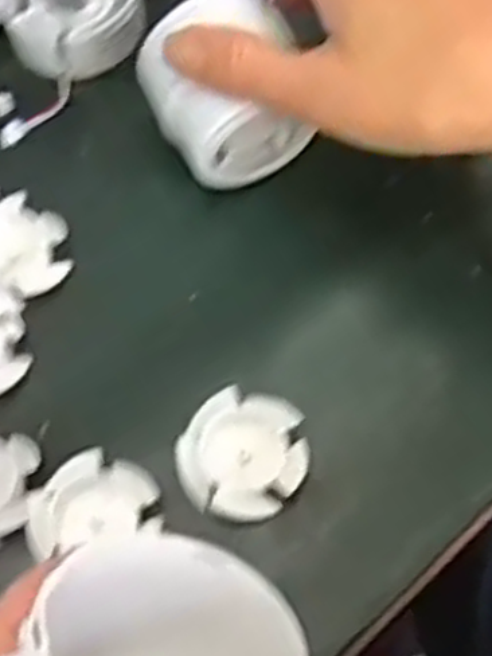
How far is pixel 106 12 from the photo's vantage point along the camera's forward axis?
15.41 inches

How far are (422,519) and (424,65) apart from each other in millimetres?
145

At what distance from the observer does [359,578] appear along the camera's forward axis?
1.075ft

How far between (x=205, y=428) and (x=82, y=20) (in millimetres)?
173

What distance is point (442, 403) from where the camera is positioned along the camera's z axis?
34.9 centimetres

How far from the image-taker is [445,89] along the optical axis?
0.299 meters

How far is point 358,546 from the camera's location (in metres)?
0.332

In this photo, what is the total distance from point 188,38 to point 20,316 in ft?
0.369

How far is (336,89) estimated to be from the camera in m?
0.314

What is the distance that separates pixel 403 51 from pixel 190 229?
12.0 centimetres

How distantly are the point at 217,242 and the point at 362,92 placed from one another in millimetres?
100

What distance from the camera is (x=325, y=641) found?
0.319 metres

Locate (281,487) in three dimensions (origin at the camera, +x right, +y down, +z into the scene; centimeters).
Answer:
(1.1, 5.1, 32.4)

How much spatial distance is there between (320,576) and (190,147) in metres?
0.154

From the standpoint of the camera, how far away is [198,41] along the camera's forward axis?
1.070 ft

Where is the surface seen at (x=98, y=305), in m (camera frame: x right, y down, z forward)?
(-0.055, -0.008, 0.372)

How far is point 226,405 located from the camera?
333 mm

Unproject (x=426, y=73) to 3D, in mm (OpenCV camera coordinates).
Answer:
(54, -76, 301)
